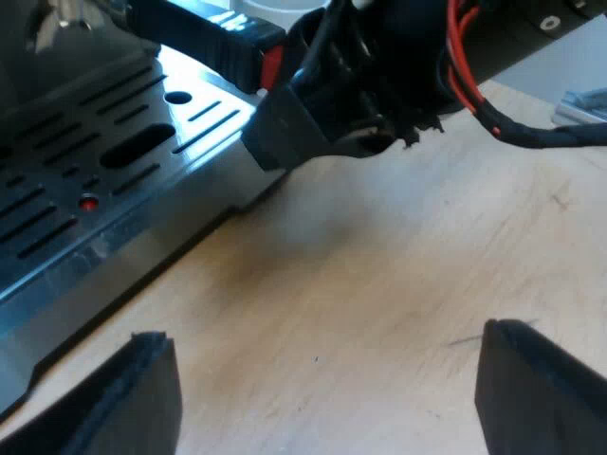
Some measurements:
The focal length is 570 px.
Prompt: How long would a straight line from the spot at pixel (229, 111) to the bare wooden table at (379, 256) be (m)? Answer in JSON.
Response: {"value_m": 0.143}

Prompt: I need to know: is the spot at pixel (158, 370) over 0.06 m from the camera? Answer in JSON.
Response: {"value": true}

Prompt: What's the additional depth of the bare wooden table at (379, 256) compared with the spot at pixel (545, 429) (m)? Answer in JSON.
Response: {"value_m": 0.305}

